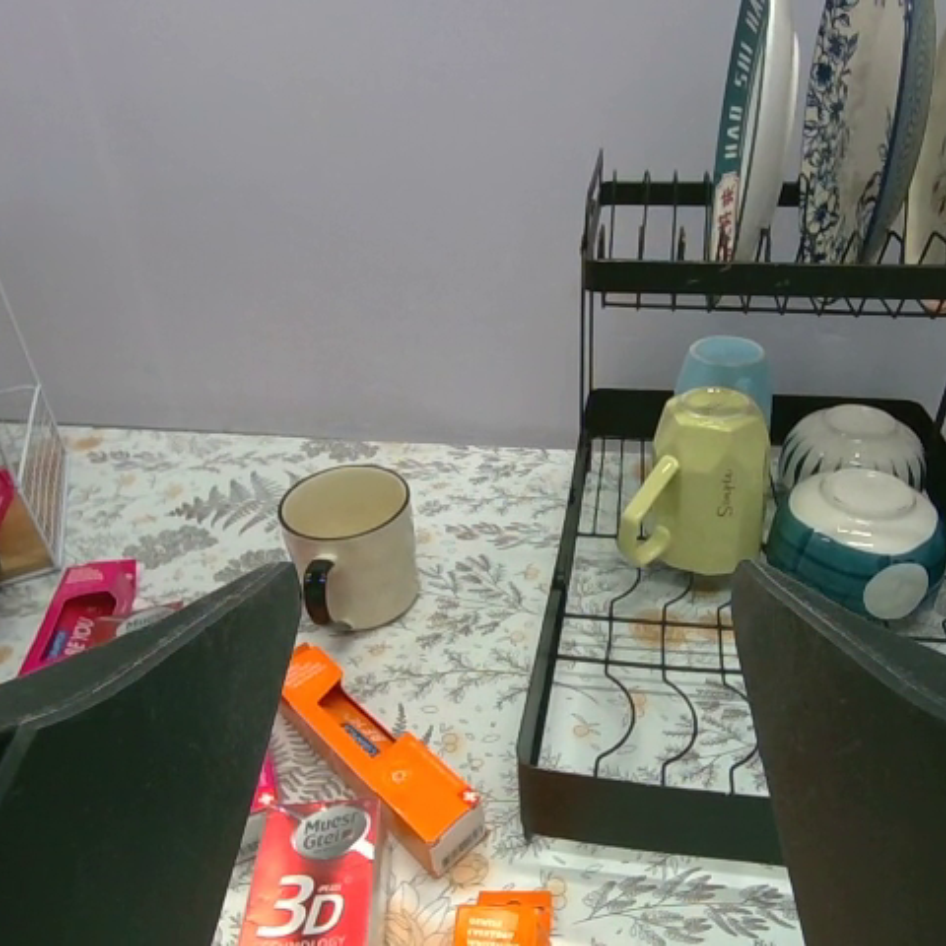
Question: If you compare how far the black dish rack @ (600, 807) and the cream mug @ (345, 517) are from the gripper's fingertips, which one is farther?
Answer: the cream mug

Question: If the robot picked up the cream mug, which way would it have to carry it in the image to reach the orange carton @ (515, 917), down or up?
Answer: down

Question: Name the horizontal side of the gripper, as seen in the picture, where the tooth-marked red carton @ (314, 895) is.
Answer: left

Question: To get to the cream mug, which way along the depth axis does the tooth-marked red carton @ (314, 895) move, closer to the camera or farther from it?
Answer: farther

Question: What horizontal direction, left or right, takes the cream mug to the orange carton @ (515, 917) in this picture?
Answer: right

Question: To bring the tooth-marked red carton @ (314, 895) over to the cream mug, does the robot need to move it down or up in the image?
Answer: up

